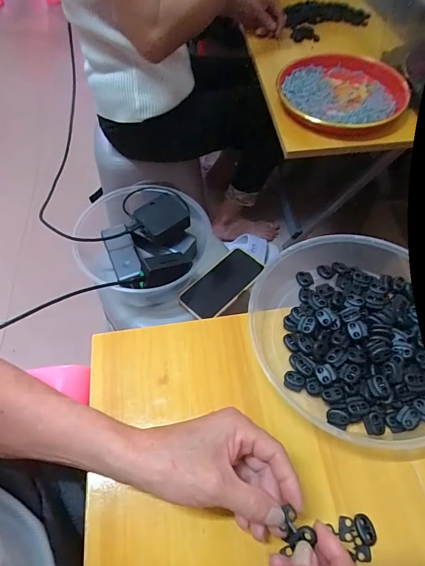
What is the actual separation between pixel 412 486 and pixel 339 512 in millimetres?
72

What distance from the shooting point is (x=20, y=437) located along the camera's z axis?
0.981 ft

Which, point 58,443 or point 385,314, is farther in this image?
point 385,314

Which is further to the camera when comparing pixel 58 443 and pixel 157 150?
pixel 157 150

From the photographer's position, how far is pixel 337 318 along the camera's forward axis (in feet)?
1.291

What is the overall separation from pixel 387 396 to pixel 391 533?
11.2 cm

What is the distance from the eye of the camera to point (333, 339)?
37.9 centimetres

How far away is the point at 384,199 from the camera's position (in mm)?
954

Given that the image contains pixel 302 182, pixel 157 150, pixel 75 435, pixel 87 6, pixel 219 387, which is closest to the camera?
pixel 75 435

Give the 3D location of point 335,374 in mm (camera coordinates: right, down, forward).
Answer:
(122, 90, 359)

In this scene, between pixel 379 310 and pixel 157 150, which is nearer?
pixel 379 310

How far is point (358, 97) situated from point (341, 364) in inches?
21.00

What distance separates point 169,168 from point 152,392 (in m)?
0.695

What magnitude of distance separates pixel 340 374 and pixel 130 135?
2.312 ft

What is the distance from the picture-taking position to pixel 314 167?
0.966m

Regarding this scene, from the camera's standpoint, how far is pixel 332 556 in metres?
0.251

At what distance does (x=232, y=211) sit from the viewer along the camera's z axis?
107.7 centimetres

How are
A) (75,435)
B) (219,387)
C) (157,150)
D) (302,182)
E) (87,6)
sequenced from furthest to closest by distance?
(302,182) > (157,150) > (87,6) > (219,387) > (75,435)

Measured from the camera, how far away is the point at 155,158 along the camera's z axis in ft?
2.954

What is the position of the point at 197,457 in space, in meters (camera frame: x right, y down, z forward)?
(-0.011, 0.130, 0.271)

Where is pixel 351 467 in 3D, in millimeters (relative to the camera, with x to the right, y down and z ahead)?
(127, 169, 332)

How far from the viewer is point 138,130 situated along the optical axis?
2.626 feet

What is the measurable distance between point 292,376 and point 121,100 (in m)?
0.677
